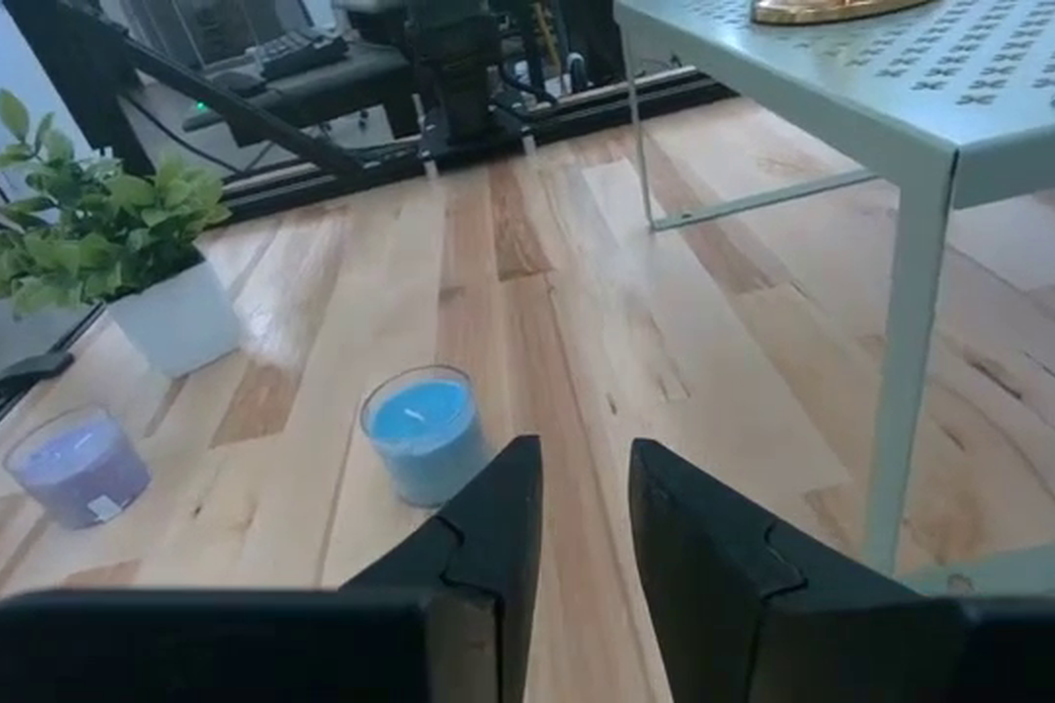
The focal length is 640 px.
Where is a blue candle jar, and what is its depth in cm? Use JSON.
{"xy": [419, 413], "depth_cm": 28.5}
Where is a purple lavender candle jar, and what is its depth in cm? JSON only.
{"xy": [77, 465], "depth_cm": 31.9}
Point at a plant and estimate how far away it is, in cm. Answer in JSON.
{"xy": [98, 241], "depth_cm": 35.2}
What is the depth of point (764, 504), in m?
0.251
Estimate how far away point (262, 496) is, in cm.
31.9
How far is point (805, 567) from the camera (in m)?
0.063
